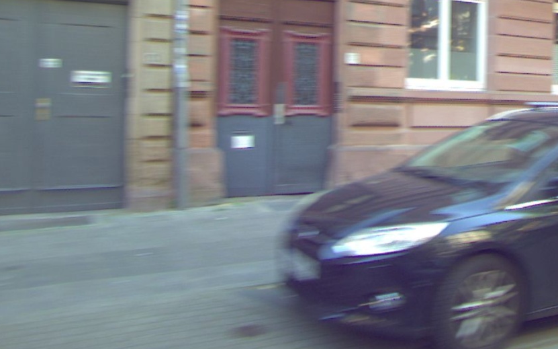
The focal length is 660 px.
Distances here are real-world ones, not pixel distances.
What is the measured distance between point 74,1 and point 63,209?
2.37m

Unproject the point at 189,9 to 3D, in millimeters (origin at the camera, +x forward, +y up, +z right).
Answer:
(8657, 2014, -1120)

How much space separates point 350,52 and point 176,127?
8.71 ft

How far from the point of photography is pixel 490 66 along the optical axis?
33.9 feet

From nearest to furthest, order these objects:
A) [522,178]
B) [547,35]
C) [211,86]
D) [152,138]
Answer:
1. [522,178]
2. [152,138]
3. [211,86]
4. [547,35]

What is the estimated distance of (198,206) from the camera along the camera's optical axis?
8.58 metres

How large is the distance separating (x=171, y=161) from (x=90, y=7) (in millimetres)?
2038

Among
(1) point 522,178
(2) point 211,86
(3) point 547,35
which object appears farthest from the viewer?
(3) point 547,35

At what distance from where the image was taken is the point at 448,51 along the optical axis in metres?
10.4

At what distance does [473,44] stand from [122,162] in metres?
5.67

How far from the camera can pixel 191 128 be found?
29.1 ft

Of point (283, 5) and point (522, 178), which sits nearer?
point (522, 178)

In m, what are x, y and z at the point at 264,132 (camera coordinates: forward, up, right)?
(9.46, 0.56, -0.17)

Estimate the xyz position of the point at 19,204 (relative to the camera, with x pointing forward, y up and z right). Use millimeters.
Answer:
(8510, -285, -2898)

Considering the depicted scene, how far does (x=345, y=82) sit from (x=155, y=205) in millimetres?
2988

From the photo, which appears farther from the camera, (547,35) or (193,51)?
(547,35)

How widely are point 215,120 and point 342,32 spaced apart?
6.96ft

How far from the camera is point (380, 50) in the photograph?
9639 millimetres

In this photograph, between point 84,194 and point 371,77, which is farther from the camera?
point 371,77

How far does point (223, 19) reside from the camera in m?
9.09

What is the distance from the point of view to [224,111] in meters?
9.27

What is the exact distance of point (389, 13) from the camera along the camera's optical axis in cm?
963

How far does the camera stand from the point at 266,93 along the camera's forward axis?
938 cm
